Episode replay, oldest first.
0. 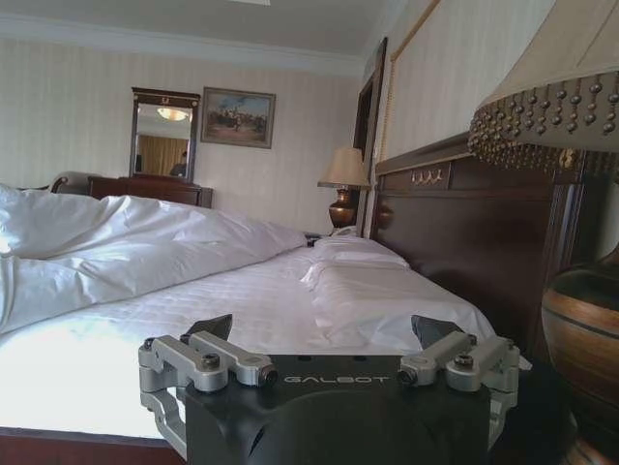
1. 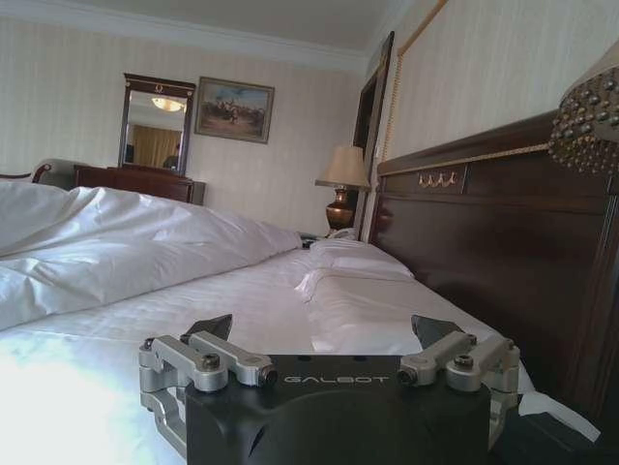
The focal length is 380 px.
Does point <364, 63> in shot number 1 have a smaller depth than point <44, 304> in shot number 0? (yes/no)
No

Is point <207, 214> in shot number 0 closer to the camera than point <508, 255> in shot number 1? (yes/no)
No

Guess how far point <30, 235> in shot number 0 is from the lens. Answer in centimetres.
92.9

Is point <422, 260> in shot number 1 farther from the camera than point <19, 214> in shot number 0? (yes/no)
Yes

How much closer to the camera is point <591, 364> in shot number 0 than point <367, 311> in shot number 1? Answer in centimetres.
48.8

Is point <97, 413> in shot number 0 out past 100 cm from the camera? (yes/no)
No

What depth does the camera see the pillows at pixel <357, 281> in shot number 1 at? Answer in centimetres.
116.8

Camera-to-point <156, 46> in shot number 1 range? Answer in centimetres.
395.3

